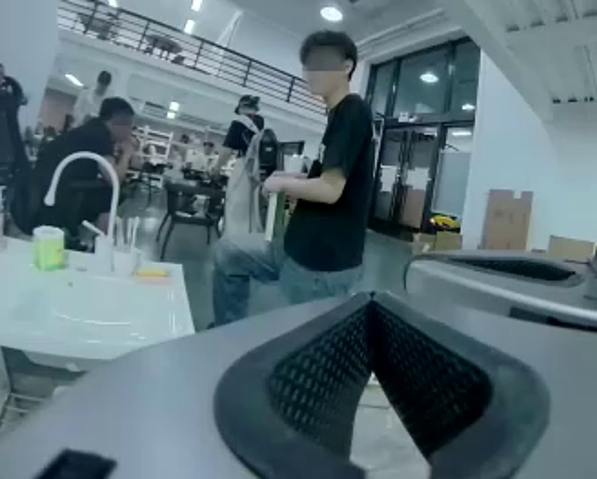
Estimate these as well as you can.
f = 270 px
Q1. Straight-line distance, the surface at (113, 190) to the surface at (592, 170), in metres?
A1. About 4.59 m

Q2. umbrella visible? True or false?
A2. False

